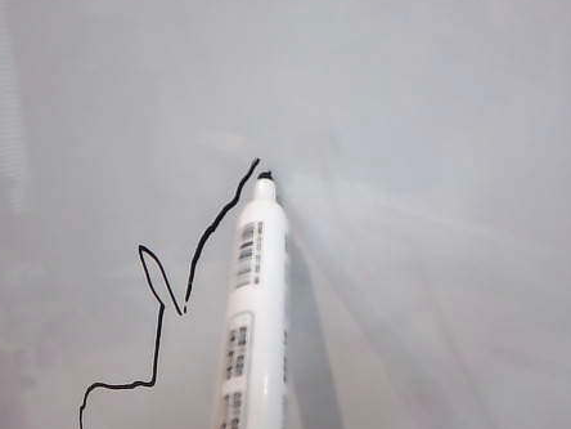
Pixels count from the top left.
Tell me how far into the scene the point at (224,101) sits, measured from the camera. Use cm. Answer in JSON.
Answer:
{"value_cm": 19.2}
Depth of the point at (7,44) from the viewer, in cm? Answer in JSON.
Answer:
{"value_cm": 27.7}
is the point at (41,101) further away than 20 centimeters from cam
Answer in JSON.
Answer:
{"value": true}
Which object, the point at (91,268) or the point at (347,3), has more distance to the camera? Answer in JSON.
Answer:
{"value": "point at (91,268)"}
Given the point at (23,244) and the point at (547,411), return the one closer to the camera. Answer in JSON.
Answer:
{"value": "point at (547,411)"}
